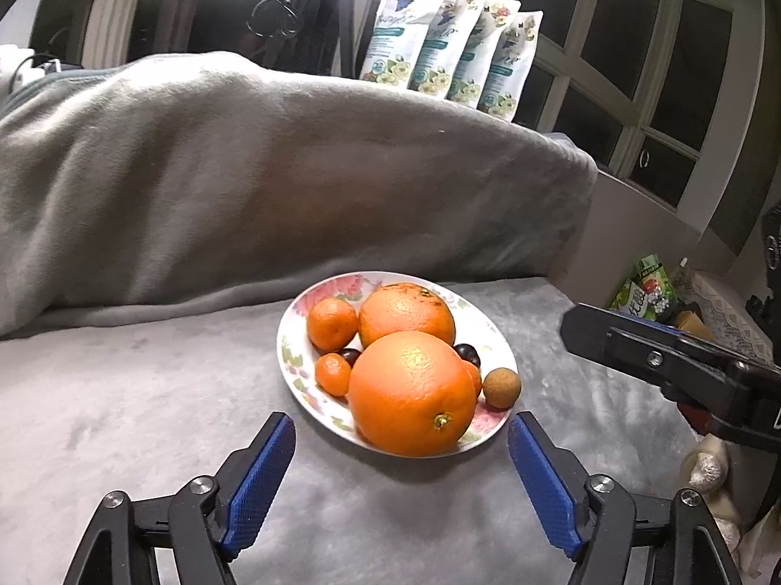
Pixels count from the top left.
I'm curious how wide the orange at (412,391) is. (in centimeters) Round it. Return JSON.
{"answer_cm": 6}
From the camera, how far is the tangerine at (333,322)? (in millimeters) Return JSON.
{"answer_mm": 223}
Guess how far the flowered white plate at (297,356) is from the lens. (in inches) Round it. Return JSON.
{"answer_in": 9}
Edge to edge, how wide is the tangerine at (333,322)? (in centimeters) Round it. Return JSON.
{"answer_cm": 4}
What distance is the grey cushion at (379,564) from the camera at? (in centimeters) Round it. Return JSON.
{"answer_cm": 15}
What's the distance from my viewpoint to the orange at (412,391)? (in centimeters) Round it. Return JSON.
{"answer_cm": 14}
